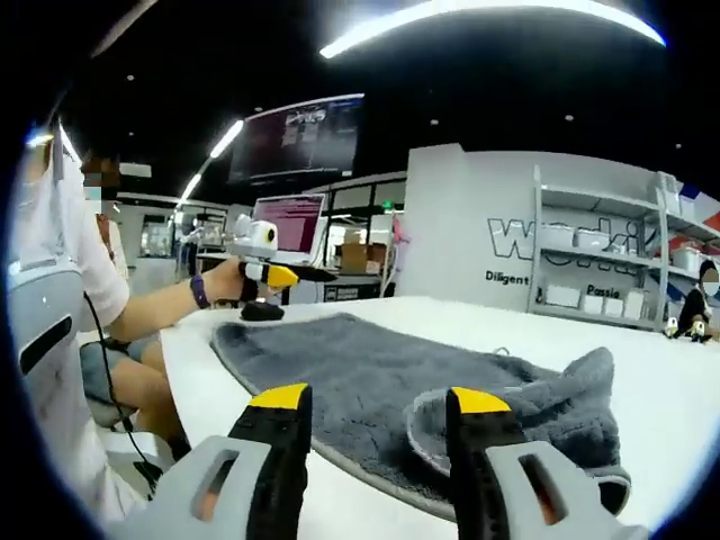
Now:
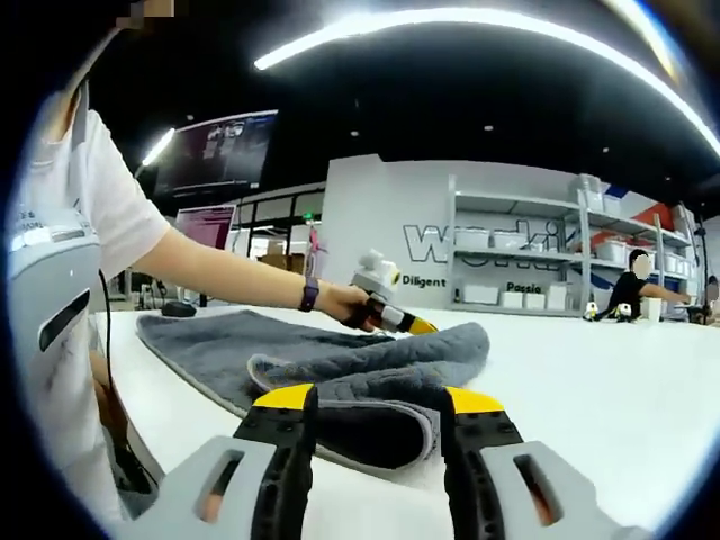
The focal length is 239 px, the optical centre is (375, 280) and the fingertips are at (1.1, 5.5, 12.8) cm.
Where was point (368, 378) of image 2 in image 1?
[551, 432]
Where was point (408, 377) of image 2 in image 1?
[591, 429]
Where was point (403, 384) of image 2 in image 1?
[586, 437]
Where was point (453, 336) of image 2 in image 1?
[598, 371]
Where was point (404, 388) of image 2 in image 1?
[588, 441]
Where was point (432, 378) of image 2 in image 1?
[609, 429]
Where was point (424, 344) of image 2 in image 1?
[579, 383]
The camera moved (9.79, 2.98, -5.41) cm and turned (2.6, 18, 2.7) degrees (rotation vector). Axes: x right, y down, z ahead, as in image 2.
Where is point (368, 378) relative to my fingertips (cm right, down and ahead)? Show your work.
Match in image 1: (551, 432)
Lens distortion: too large to triangulate
Depth by eye ≈ 19.9 cm
Right of the camera ≈ -0.6 cm
Down from the camera ≈ 8.7 cm
From the fingertips = (right, down, depth) − fingertips = (-0.6, 8.7, 19.9) − (1.1, 5.5, 12.8) = (-1.7, 3.2, 7.1) cm
Would closing now pinch that exact spot? no
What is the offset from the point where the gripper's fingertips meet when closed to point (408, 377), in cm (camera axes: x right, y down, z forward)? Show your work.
Match in image 1: (591, 429)
Lens distortion: too large to triangulate
Depth by eye ≈ 18.5 cm
Right of the camera ≈ 2.8 cm
Down from the camera ≈ 8.0 cm
From the fingertips = (right, down, depth) − fingertips = (2.8, 8.0, 18.5) − (1.1, 5.5, 12.8) = (1.7, 2.5, 5.7) cm
Would closing now pinch that exact spot? no
